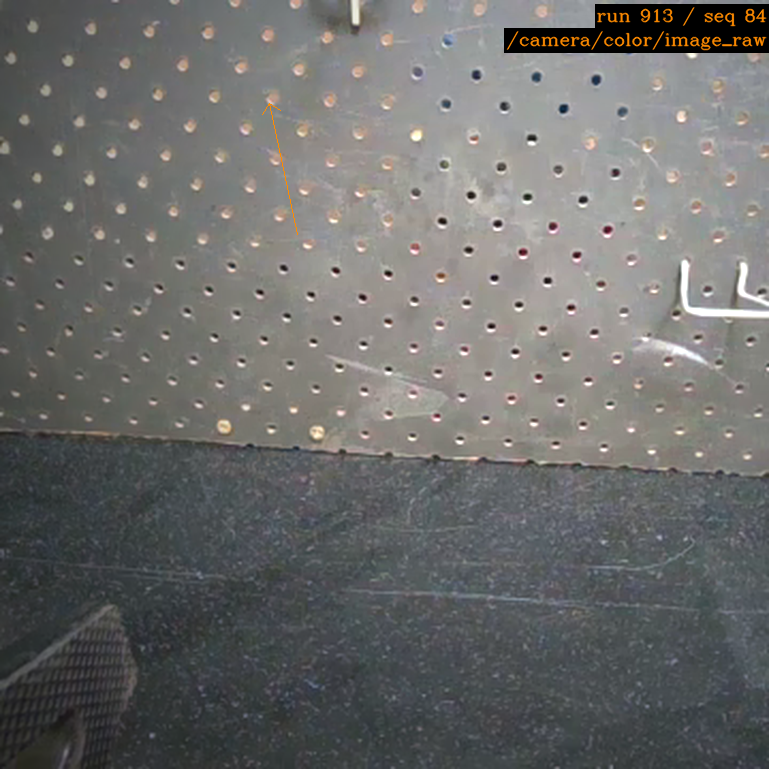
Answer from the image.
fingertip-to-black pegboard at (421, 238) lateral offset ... 1 inch left.
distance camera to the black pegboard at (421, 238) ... 13 inches.
